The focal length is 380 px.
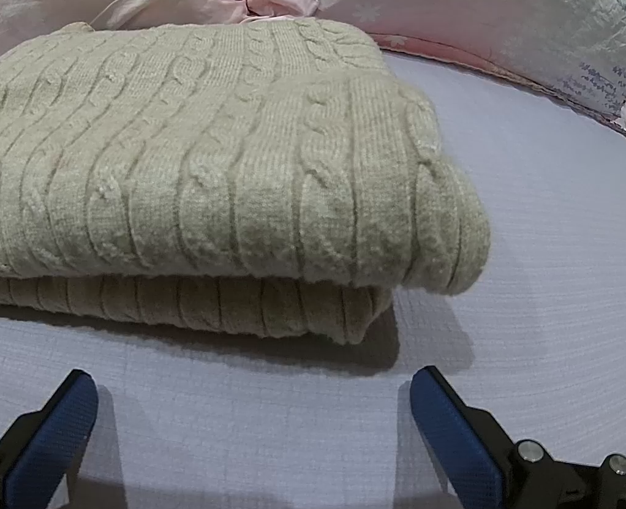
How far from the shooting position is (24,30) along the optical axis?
0.752 ft

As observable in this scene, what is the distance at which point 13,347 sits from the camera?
0.101 meters

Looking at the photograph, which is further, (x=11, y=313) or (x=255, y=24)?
(x=255, y=24)

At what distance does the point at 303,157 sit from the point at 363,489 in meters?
0.095

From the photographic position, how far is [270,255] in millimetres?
91

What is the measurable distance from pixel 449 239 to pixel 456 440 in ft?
0.166

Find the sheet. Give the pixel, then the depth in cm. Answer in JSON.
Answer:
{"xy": [564, 268], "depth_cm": 16.9}

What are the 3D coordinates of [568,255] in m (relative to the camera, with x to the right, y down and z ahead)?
(0.144, -0.002, 0.176)

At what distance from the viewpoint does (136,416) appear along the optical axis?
0.320 feet

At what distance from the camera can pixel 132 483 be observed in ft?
0.277

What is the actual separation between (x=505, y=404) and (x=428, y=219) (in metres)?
0.081

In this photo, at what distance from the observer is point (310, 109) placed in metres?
0.113

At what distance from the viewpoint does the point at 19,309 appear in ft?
0.366

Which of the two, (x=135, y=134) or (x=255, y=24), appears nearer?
(x=135, y=134)

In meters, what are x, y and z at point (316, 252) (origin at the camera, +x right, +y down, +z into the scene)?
(0.001, 0.000, 0.089)

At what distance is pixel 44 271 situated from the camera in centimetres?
9.6

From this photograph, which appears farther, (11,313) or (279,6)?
(279,6)

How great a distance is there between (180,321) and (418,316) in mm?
85
